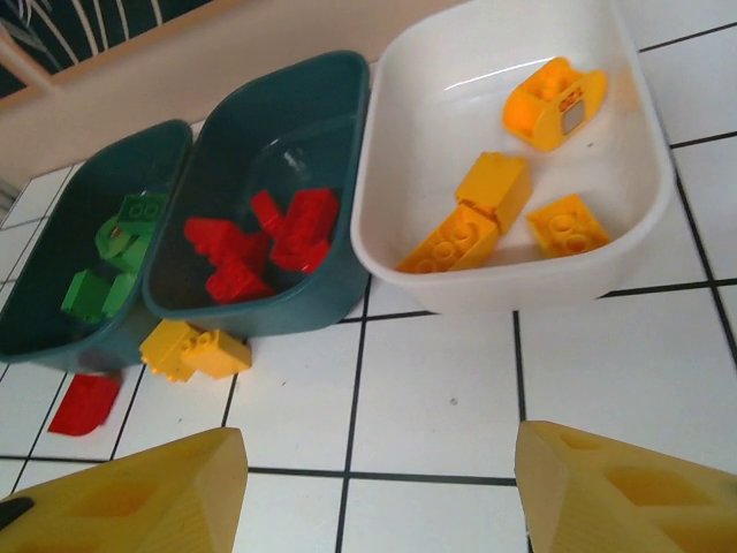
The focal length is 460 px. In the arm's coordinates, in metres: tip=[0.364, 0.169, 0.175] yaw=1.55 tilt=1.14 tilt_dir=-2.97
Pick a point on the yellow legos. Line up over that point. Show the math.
Yellow legos: at (493, 191)
Spot straight below the gripper: (512, 540)
Error right in the image ≈ 0.031 m, after correcting for the viewing angle (in raw pixels, the point is left of the landing spot)
Error up in the image ≈ 0.183 m
Image right, in the arm's axes = (cos(yaw), sin(yaw)) = (cos(1.55), sin(1.55)) = (0.021, 1.000)
Image up, in the arm's axes = (-sin(yaw), cos(yaw)) = (-1.000, 0.021)
Move = error right × image right + error up × image up = 0.031 × (0.021, 1.000) + 0.183 × (-1.000, 0.021) = (-0.182, 0.035) m
Target = tip + move = (0.364, 0.169) + (-0.182, 0.035) = (0.182, 0.204) m
Distance to move = √((-0.182)² + 0.035²) = 0.185 m
Lined up before the move (within 0.02 m)? 0.185 ≥ 0.02, so no
